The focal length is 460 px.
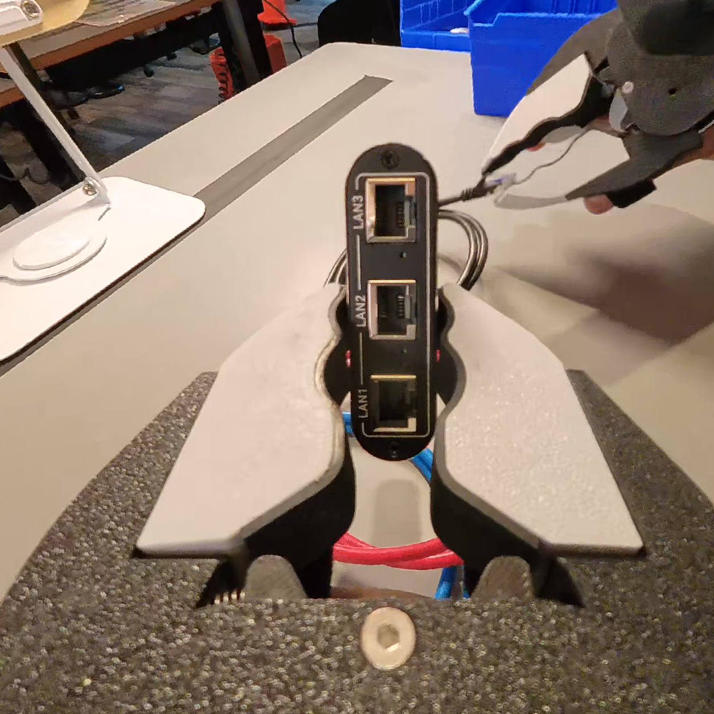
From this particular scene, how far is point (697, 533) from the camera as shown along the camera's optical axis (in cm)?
6.2

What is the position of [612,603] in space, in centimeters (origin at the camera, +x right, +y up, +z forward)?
(3.2, -3.0, 5.6)

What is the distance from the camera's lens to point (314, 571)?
0.22 metres

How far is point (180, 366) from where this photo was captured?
0.32 metres

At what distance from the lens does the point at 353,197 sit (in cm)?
10.5

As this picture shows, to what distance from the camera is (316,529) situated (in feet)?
0.24

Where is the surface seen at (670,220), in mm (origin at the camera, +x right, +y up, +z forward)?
(252, 110, 340)

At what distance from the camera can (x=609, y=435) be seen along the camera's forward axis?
0.08 meters

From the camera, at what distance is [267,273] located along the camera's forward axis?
36.8 cm

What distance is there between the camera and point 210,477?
0.07 meters

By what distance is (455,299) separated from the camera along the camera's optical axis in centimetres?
11.5

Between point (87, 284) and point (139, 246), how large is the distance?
5.3cm

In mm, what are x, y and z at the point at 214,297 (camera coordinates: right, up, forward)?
(-106, 47, 357)

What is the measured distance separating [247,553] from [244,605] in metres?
0.01
